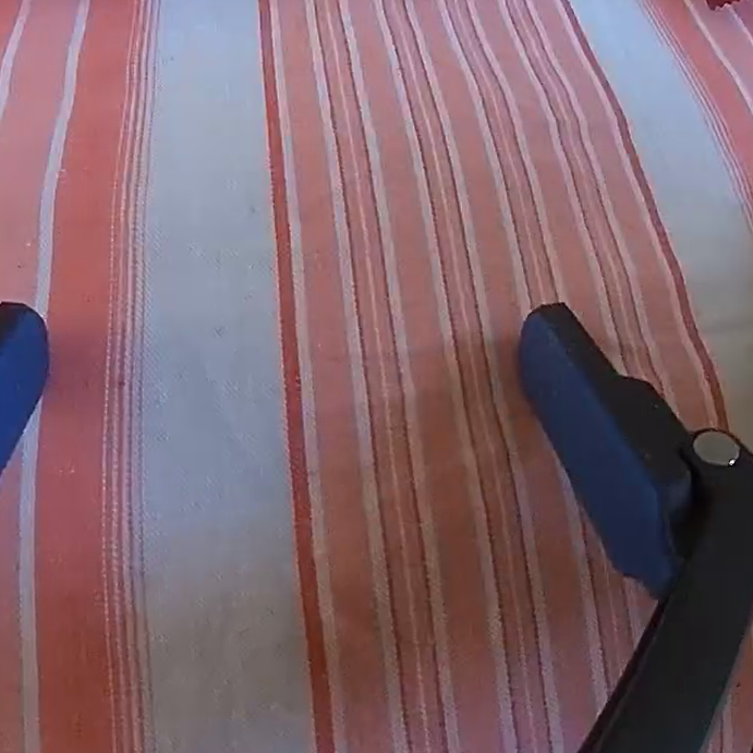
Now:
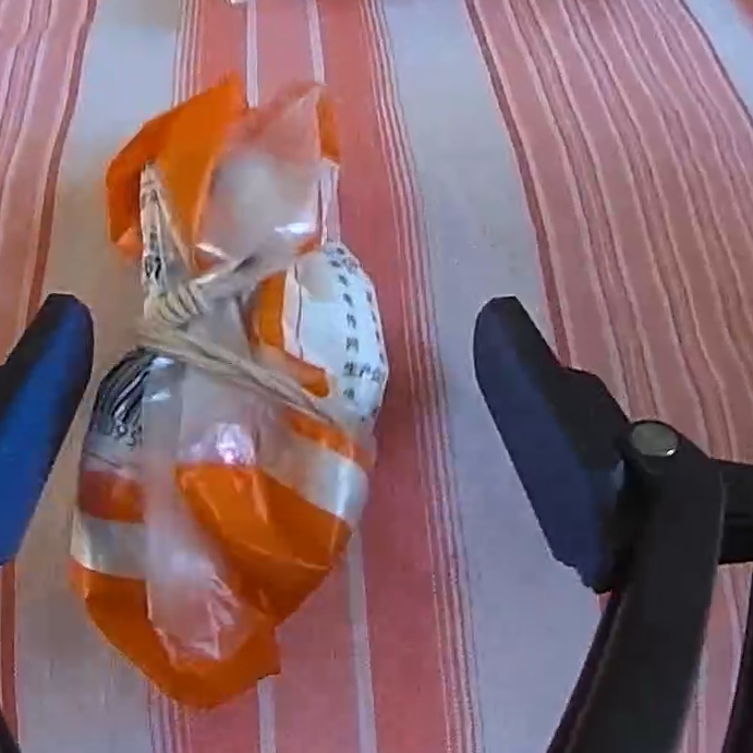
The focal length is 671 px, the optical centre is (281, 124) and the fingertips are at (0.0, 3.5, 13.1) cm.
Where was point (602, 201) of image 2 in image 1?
[375, 208]
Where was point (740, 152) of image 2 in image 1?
[593, 144]
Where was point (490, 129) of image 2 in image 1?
[248, 126]
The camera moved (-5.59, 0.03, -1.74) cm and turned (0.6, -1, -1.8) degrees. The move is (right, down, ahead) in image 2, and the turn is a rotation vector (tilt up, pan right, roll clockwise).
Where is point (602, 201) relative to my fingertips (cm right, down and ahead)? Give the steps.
In image 1: (375, 208)
Lens distortion: too large to triangulate
Depth by eye ~ 14.6 cm
Right of the camera ~ 7.6 cm
Down from the camera ~ 1.8 cm
Offset = (right, down, depth) - fingertips = (7.6, 1.8, 14.6) - (0.0, 3.5, 13.1) = (7.6, -1.7, 1.5) cm
Between the fingers? no
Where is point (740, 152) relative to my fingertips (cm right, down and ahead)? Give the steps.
In image 1: (593, 144)
Lens distortion: too large to triangulate
Depth by eye ~ 15.6 cm
Right of the camera ~ 12.9 cm
Down from the camera ~ 0.8 cm
Offset = (right, down, depth) - fingertips = (12.9, 0.8, 15.6) - (0.0, 3.5, 13.1) = (12.9, -2.7, 2.5) cm
Between the fingers? no
